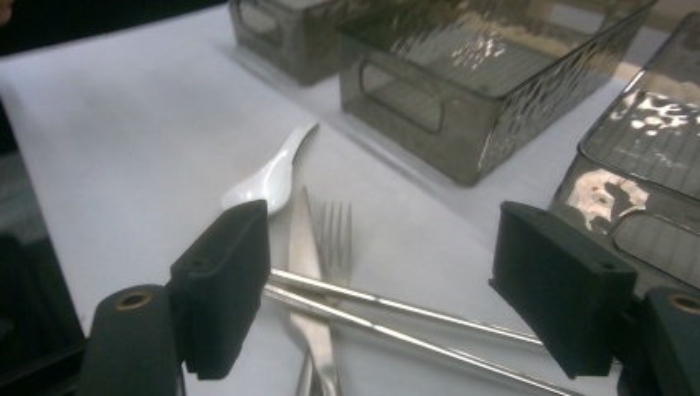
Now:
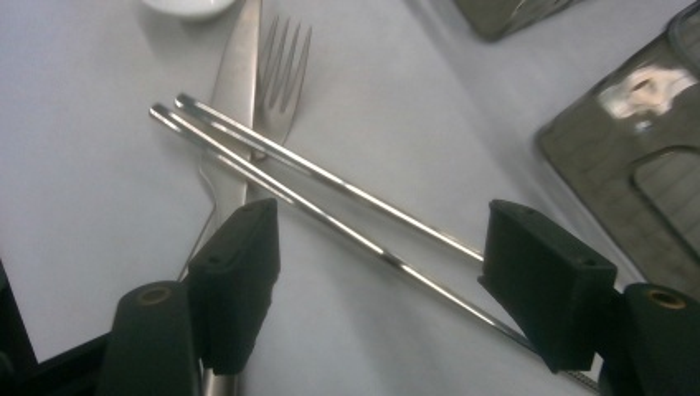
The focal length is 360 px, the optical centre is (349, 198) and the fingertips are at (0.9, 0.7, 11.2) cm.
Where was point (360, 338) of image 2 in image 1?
out of view
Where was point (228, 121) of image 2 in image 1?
[303, 279]
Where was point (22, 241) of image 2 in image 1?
out of view
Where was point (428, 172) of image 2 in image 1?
[463, 285]
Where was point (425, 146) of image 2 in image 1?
[453, 266]
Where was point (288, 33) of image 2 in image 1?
[334, 210]
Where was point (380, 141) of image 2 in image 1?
[418, 270]
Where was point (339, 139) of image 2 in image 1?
[388, 276]
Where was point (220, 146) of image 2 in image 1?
[300, 298]
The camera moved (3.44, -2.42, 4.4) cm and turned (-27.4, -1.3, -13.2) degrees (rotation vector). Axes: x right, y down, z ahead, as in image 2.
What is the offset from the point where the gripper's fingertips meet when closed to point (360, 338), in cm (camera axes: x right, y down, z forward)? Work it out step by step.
Match in image 1: out of view, so can't triangulate
Depth ≈ 15.1 cm
Right of the camera = (x - centre x) * depth / focal length = (360 - 349) * 15.1 / 360 = 0.5 cm
Down from the camera = (y - centre y) * depth / focal length = (338 - 198) * 15.1 / 360 = 5.9 cm
From the fingertips = (right, down, depth) - fingertips = (0.5, 5.9, 15.1) - (0.9, 0.7, 11.2) = (-0.4, 5.2, 3.9) cm
Would the fingertips close on that exact spot? no
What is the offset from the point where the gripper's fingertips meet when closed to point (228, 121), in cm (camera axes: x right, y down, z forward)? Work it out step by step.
Match in image 1: (303, 279)
Lens distortion: small
With the camera's turn undone = (303, 279) rotated by (27.4, 1.3, 13.2) degrees = (314, 93)
Shift in x = 314 - 228 = 86 px
Pixels from centre = 314 - 349 = -35 px
Depth = (focal length * move right - pixels from centre * move ahead) / shift = (360 * 3.44 - (-35) * 4.4) / 86 = (1238.4 - (-154)) / 86 = 1392.4 / 86 = 16.2 cm
Right of the camera = (x - centre x) * depth / focal length = (228 - 349) * 16.2 / 360 = -5.4 cm
Down from the camera = (y - centre y) * depth / focal length = (121 - 198) * 16.2 / 360 = -3.5 cm
From the fingertips = (right, down, depth) - fingertips = (-5.4, -3.5, 16.2) - (0.9, 0.7, 11.2) = (-6.3, -4.2, 5.0) cm
Would the fingertips close on that exact spot? no
